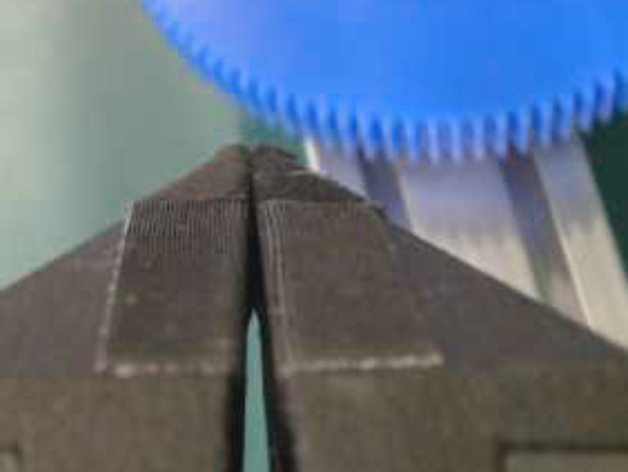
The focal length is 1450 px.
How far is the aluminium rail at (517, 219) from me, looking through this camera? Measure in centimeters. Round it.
32 cm.
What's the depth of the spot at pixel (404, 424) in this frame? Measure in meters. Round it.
0.09 m.
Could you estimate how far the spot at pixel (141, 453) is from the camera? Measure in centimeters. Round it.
9 cm.
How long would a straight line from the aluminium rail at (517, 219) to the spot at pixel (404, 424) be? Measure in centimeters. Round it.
23 cm.
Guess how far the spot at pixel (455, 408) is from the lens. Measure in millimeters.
90 mm.
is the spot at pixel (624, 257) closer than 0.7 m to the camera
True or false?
True.
